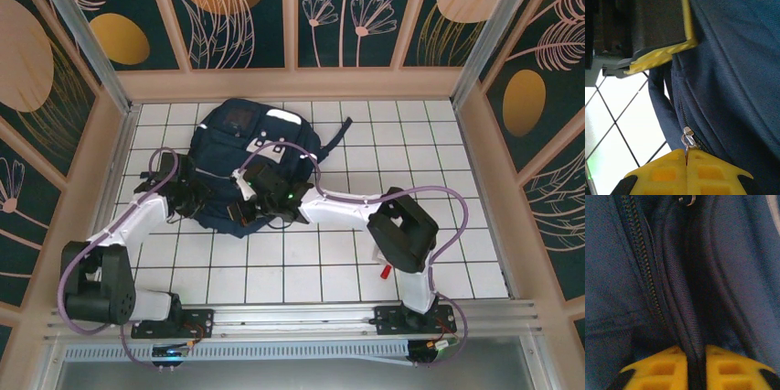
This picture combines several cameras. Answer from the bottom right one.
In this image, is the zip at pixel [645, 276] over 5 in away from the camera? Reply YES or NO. NO.
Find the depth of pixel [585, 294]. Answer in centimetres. 9.6 cm.
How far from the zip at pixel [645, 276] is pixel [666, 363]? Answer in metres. 0.043 m.
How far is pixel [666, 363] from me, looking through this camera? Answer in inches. 2.8 in.
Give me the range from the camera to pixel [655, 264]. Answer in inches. 3.2 in.
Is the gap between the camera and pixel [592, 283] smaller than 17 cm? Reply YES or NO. YES.
